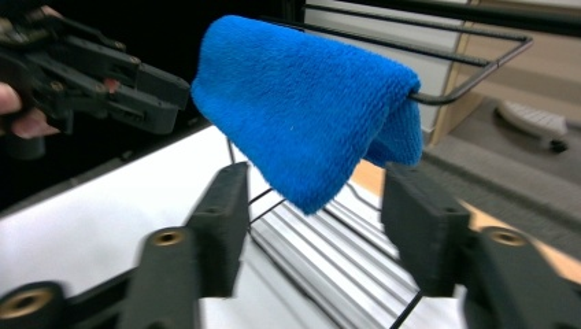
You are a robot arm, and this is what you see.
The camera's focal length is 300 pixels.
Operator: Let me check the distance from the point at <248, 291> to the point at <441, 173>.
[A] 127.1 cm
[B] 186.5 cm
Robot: A
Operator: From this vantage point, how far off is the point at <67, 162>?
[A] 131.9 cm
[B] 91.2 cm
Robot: A
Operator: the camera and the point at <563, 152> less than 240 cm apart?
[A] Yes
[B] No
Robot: A
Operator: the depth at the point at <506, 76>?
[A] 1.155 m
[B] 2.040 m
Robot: A
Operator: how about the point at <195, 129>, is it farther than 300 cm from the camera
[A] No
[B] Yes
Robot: A
